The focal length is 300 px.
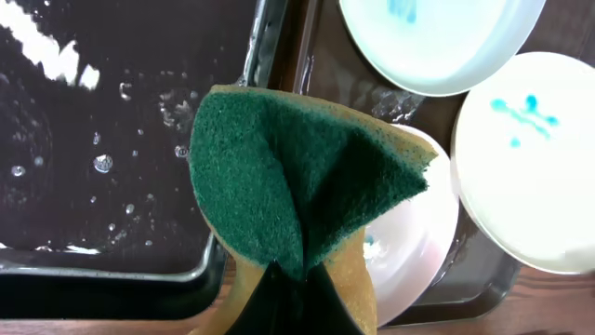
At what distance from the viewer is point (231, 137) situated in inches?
3.80

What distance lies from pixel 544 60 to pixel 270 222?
314 millimetres

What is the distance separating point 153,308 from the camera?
0.654ft

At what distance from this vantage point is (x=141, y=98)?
18.6 cm

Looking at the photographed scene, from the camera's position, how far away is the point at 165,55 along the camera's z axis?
0.599 ft

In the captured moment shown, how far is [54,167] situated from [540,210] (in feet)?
1.442

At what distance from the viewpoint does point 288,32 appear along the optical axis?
20.2cm

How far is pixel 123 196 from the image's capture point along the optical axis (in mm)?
198

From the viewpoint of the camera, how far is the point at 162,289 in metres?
0.216

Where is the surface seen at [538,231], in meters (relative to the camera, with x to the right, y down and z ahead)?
(0.261, 0.068, 0.324)

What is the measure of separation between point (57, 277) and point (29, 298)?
0.059 feet

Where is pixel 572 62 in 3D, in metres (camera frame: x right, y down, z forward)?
(0.253, -0.097, 0.275)

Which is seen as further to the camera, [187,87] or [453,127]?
[453,127]

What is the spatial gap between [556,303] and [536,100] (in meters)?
0.296

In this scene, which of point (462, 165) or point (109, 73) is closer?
point (109, 73)

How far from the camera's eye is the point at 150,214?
8.13 inches

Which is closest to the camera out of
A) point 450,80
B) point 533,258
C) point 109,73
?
point 109,73
